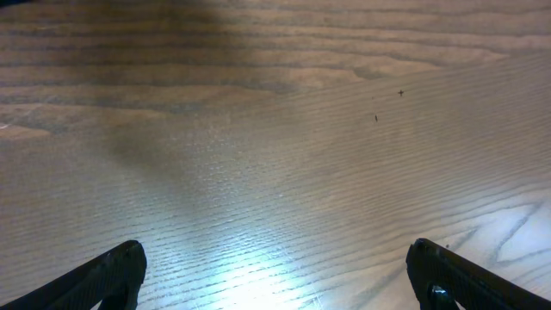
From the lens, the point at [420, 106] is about 27.9 cm away.
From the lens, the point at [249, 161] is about 22.7 cm away.
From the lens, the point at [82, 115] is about 19.0 cm away.
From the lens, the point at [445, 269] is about 7.5 cm away.
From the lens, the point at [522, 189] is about 32.9 cm away.
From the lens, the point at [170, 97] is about 20.7 cm away.
